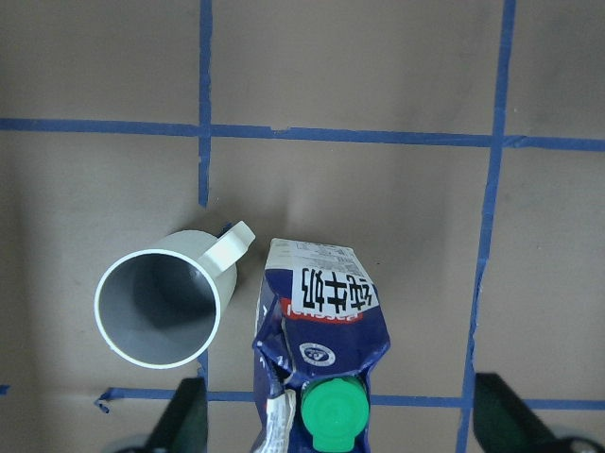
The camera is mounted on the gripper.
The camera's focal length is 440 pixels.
Right now, the cup seen at <163, 297> is 26.3 cm from the gripper tips.
